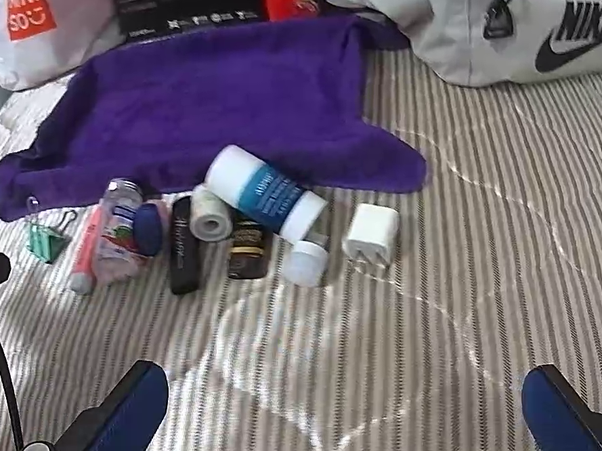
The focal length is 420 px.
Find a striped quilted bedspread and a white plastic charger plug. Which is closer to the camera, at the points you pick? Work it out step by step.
Striped quilted bedspread: at (473, 205), depth: about 29.2 cm
White plastic charger plug: at (370, 231), depth: about 25.9 cm
Compare the depths: 25.9 < 29.2
Closer to the camera: white plastic charger plug
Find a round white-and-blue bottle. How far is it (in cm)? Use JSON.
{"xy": [265, 190], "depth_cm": 25.7}
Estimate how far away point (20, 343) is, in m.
0.248
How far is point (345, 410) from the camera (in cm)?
22.0
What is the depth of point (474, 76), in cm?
35.4
